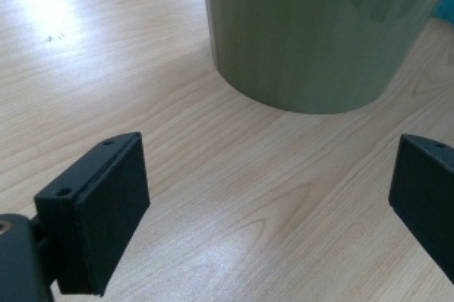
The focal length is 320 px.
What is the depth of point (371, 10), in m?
0.18
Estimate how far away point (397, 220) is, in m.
0.19
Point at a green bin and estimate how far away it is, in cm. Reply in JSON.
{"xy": [312, 41], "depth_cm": 19.6}
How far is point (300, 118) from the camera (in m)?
0.24
